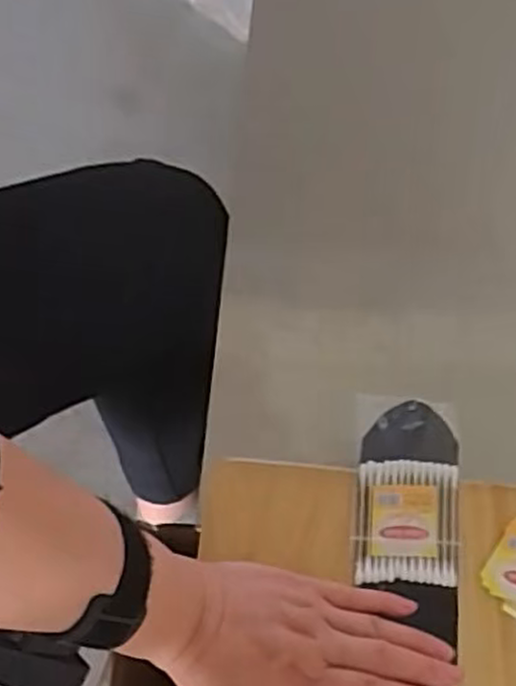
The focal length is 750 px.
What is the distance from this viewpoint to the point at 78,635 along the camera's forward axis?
1.073 ft

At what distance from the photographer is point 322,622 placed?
38.7 cm

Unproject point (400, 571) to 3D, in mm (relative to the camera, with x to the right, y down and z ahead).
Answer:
(84, 136, 424)

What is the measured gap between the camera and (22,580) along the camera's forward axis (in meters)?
0.292

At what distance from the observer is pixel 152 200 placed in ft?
1.923

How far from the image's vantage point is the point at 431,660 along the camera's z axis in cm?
38.6

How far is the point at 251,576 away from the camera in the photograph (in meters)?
0.414

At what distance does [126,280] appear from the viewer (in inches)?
23.30

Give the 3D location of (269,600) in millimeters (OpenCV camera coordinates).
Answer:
(6, 143, 397)

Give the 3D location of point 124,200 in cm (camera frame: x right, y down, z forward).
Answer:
(-9.2, -9.3, 58.3)

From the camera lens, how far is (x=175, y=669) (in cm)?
38.3

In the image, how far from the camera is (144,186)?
0.583 m
